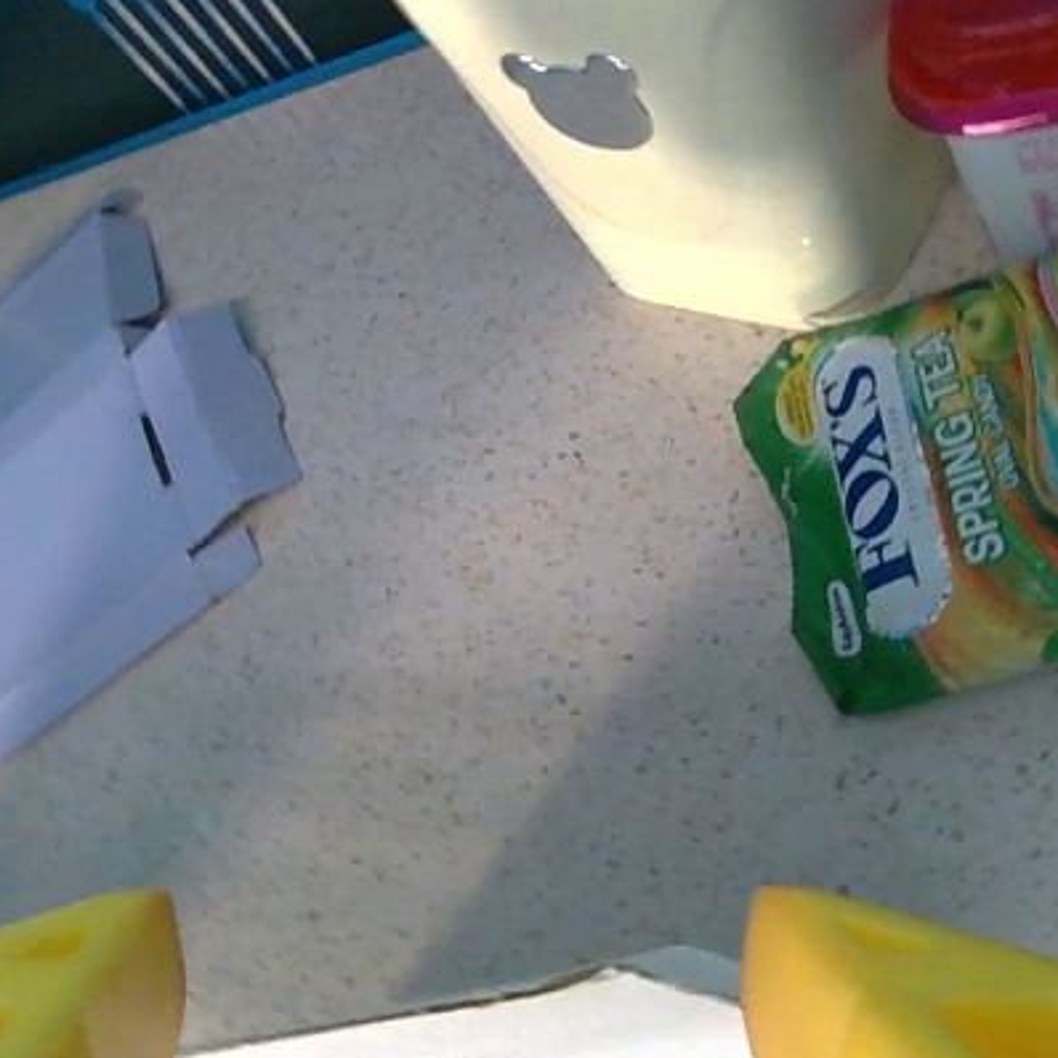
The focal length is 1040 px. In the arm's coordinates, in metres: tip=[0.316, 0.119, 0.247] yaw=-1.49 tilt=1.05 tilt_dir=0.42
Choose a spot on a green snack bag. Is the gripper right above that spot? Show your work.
Green snack bag: pixel (1030, 466)
Going straight down, the gripper lands at: (910, 1055)
Offset right in the picture ≈ 0.066 m
Offset up in the picture ≈ 0.141 m
Picture right, in the arm's axes = (cos(yaw), sin(yaw)) = (cos(-1.49), sin(-1.49)) = (0.081, -0.997)
Picture up, in the arm's axes = (-sin(yaw), cos(yaw)) = (0.997, 0.081)
Move = offset right × picture right + offset up × picture up = 0.066 × (0.081, -0.997) + 0.141 × (0.997, 0.081) = (0.146, -0.054) m
Target = tip + move = (0.316, 0.119) + (0.146, -0.054) = (0.462, 0.065) m
Length of the move = √(0.146² + (-0.054)²) = 0.156 m
Lined up (within 0.02 m)? 0.156 ≥ 0.02, so no
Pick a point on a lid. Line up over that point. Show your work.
Lid: pixel (1035, 14)
Going straight down, the gripper lands at: (910, 1055)
Offset right in the picture ≈ 0.092 m
Offset up in the picture ≈ 0.222 m
Picture right, in the arm's axes = (cos(yaw), sin(yaw)) = (cos(-1.49), sin(-1.49)) = (0.081, -0.997)
Picture up, in the arm's axes = (-sin(yaw), cos(yaw)) = (0.997, 0.081)
Move = offset right × picture right + offset up × picture up = 0.092 × (0.081, -0.997) + 0.222 × (0.997, 0.081) = (0.229, -0.074) m
Target = tip + move = (0.316, 0.119) + (0.229, -0.074) = (0.545, 0.045) m
Length of the move = √(0.229² + (-0.074)²) = 0.241 m
Lined up to begin with (within 0.02 m)? 0.241 ≥ 0.02, so no
